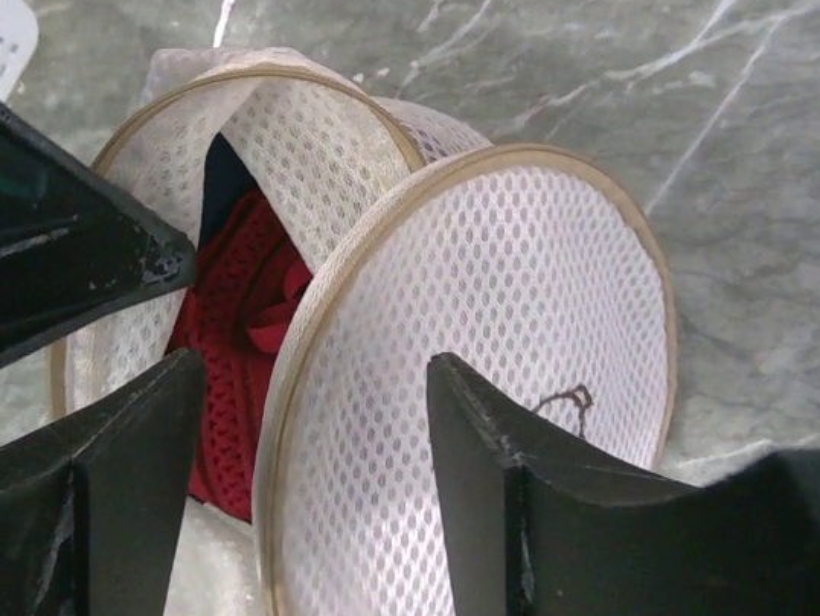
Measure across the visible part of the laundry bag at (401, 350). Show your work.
True span ~ 19.5 cm
Endpoints: (52, 350), (675, 350)
Span in the image = 675 - 52 = 623 px
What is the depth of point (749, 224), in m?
0.238
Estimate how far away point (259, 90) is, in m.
0.168
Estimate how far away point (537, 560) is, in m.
0.067
